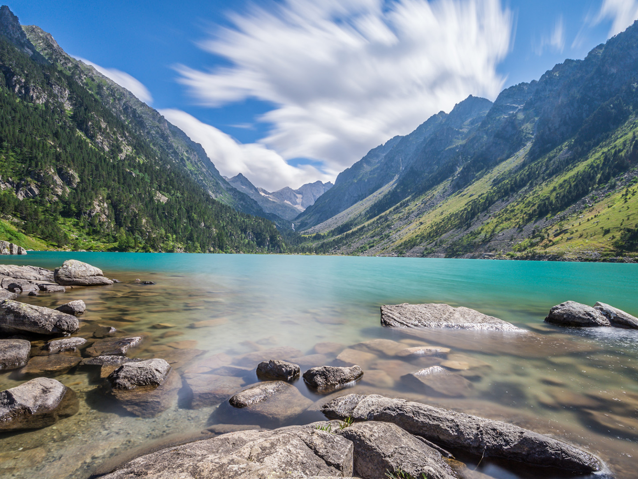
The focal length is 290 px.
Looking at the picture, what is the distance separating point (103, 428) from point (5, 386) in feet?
20.2

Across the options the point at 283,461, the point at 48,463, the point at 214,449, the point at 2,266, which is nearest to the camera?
the point at 283,461

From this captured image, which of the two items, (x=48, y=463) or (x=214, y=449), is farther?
(x=48, y=463)

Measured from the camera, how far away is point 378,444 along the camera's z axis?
689 cm

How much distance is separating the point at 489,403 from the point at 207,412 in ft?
33.1

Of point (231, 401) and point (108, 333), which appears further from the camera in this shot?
point (108, 333)

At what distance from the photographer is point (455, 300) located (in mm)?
33853

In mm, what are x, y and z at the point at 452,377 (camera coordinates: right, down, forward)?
(6039, 6164, 12844)

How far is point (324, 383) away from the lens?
39.7 feet

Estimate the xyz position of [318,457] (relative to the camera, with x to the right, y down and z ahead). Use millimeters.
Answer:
(11, 4438, 5995)

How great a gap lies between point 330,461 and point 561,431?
313 inches

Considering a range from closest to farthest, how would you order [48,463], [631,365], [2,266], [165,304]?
[48,463] → [631,365] → [165,304] → [2,266]

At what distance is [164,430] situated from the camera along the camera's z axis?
9.14 meters

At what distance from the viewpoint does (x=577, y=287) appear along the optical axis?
45.2m

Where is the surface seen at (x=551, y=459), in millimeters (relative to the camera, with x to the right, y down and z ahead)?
(5910, 5565, 7188)

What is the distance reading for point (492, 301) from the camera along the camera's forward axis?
32957 millimetres

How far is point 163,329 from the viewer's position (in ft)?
66.6

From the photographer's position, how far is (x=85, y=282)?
126 ft

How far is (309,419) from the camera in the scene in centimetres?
979

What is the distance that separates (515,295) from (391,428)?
3854cm

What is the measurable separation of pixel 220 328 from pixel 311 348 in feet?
24.6

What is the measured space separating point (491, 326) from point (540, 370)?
7.98 metres
